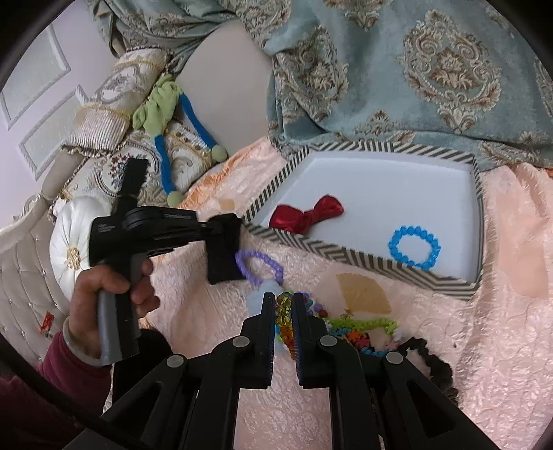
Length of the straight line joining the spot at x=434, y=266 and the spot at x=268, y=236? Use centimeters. 22.7 centimeters
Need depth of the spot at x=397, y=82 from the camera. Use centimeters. 27.2 centimeters
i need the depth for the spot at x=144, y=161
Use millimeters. 198 millimeters
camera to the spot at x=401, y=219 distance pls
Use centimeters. 24.2 centimeters
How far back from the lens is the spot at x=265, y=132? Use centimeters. 64.3 centimeters
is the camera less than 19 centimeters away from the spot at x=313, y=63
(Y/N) N
